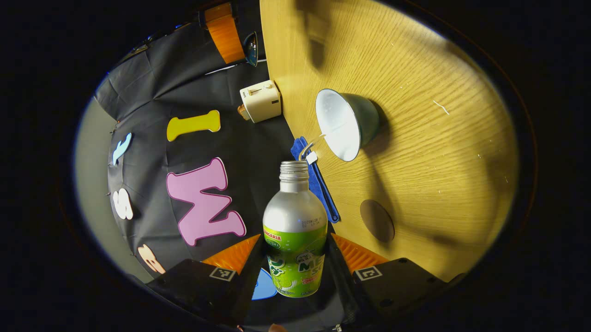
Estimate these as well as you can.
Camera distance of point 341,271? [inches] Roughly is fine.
Roughly 3 in from the viewpoint.
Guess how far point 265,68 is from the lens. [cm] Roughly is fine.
I'd say 52 cm.
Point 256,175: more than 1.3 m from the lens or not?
No
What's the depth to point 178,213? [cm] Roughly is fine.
It's 43 cm away.
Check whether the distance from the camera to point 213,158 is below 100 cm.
Yes
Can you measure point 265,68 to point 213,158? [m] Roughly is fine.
Somewhere around 0.51 m.
